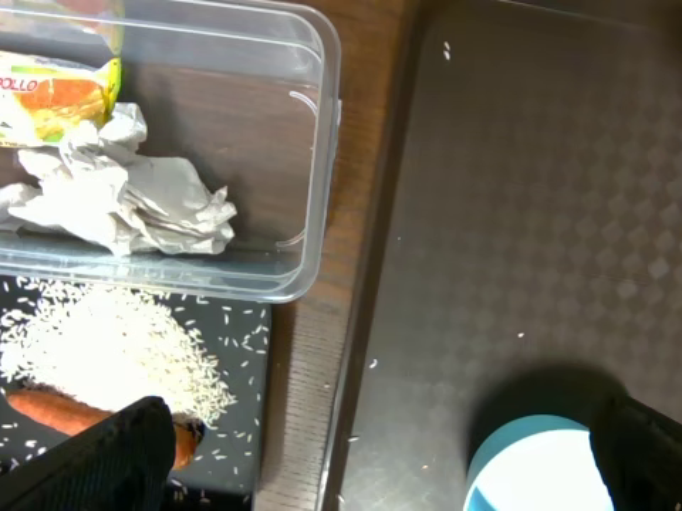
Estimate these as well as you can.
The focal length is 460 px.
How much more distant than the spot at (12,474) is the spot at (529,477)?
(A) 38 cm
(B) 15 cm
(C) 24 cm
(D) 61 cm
(C)
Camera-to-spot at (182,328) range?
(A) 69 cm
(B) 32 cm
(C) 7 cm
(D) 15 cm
(B)
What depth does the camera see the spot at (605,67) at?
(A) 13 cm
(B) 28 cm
(B)
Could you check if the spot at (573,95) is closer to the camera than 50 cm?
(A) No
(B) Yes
(B)
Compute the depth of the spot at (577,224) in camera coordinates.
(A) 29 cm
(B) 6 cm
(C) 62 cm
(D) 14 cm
(A)
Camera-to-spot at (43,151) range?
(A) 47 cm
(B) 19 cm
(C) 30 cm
(C)
